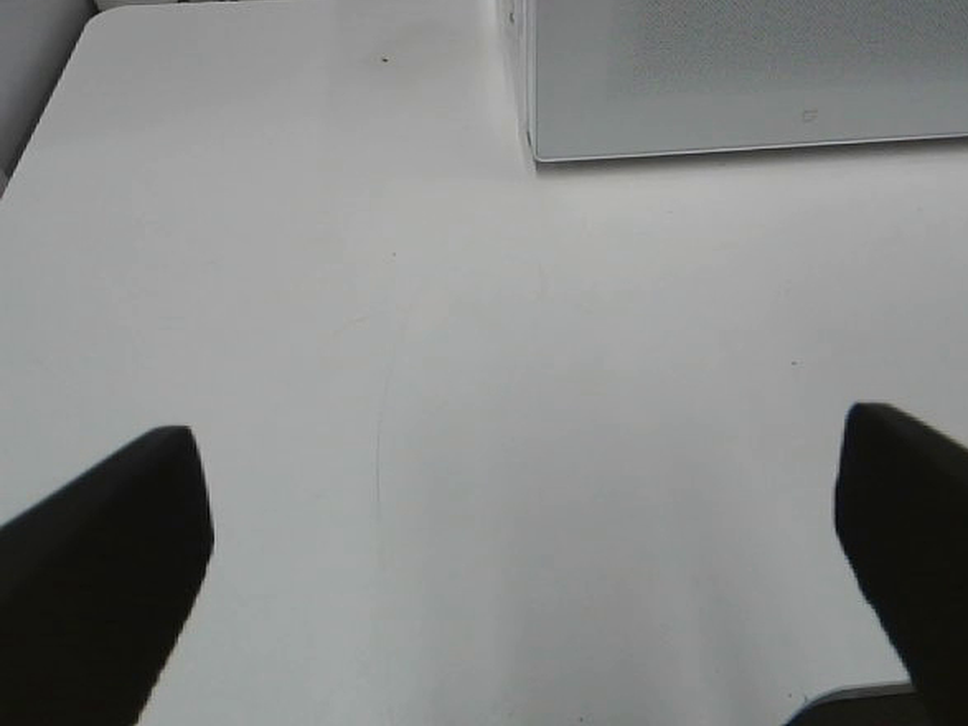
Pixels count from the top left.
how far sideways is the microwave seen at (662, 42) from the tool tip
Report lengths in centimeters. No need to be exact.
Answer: Right by 9 centimeters
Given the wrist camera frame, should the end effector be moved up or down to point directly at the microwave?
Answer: Up
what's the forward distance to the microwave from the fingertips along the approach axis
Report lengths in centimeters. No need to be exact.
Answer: 40 centimeters
